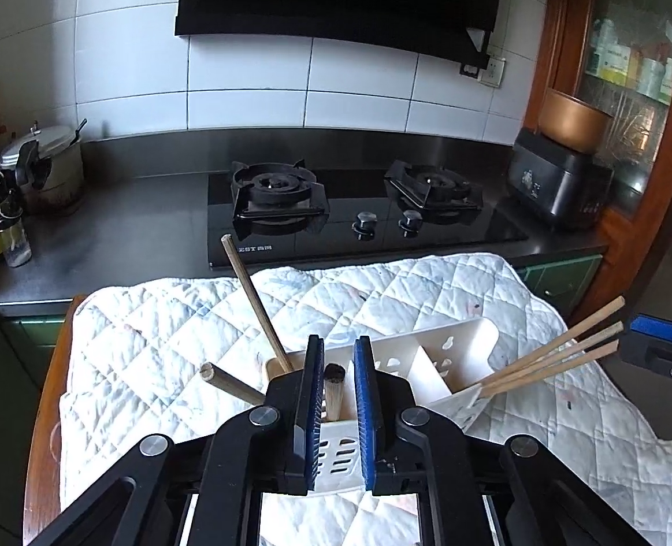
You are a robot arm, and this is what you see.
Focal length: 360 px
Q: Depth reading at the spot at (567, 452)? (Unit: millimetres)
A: 317
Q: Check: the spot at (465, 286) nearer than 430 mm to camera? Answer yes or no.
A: No
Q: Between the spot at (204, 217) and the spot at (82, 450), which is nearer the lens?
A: spot at (82, 450)
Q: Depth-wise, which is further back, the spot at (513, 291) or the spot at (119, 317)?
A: spot at (513, 291)
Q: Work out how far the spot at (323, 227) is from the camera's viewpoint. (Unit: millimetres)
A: 723
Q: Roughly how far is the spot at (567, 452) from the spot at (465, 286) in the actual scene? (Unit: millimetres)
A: 321
